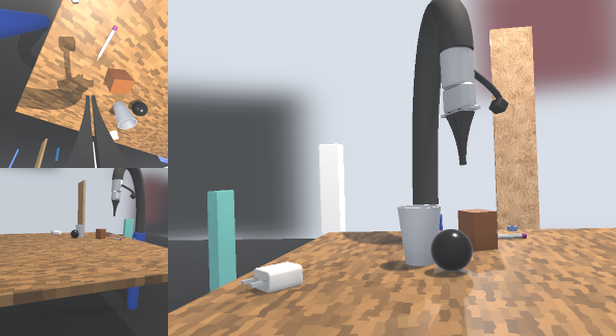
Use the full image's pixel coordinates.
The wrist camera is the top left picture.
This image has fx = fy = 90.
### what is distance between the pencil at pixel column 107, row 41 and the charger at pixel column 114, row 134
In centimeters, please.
Roughly 44.4 cm.

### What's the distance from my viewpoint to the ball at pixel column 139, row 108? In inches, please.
The ball at pixel column 139, row 108 sits about 13.2 in away.

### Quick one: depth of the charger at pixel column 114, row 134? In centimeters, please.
It's 47.5 cm away.

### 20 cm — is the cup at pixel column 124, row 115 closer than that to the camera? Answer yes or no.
no

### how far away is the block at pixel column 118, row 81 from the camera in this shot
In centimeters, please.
Approximately 24.0 cm.

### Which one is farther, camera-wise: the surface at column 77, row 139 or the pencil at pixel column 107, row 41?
It would be the pencil at pixel column 107, row 41.

